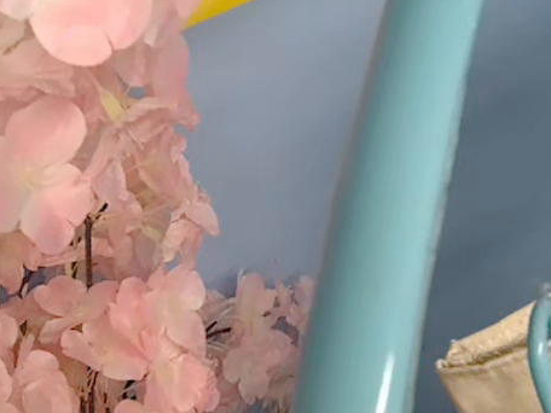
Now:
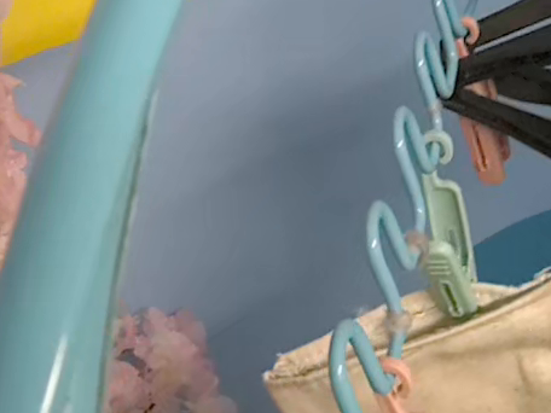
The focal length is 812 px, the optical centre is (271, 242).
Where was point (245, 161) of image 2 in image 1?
hidden
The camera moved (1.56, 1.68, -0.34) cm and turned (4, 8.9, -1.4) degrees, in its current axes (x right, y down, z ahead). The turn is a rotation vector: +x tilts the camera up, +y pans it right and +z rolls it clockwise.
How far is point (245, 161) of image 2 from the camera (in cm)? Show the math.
Match in image 1: hidden, so can't triangulate
Estimated depth ≈ 57.9 cm
